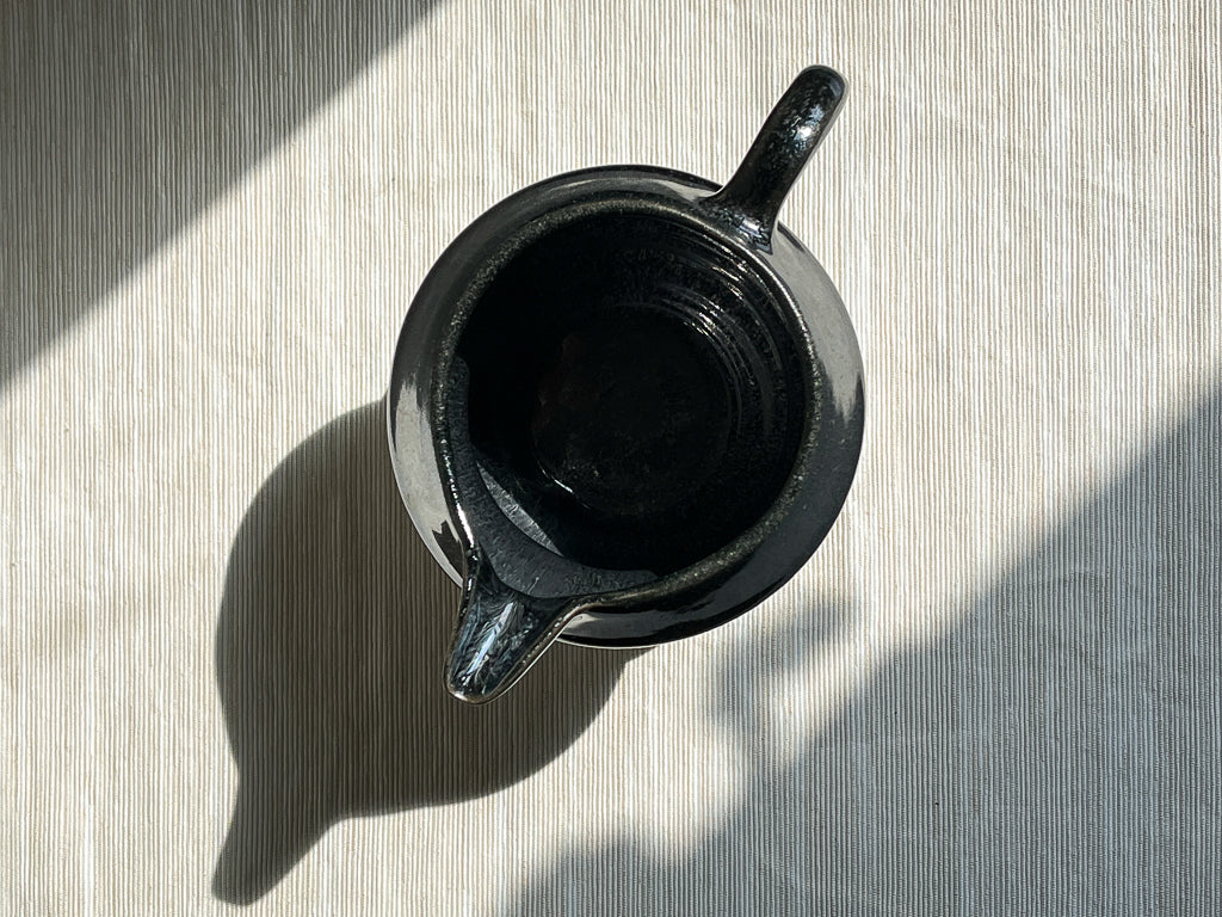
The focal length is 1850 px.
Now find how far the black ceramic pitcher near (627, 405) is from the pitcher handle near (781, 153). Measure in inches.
about 3.2 in

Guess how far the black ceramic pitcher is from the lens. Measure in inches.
about 18.2 in

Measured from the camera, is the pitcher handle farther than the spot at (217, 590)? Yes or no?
no

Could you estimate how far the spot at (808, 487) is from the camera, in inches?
about 16.4 in

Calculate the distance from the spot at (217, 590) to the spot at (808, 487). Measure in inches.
about 7.0 in

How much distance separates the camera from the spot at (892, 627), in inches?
about 19.7 in

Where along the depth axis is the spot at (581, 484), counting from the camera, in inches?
about 18.3 in

